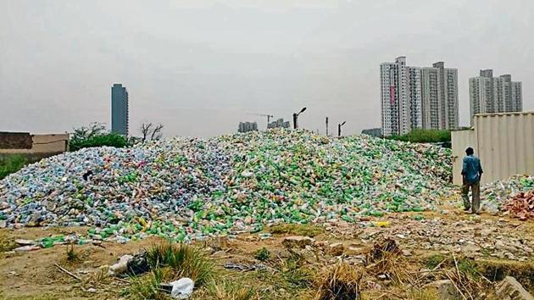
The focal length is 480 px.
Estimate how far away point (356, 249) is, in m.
5.311
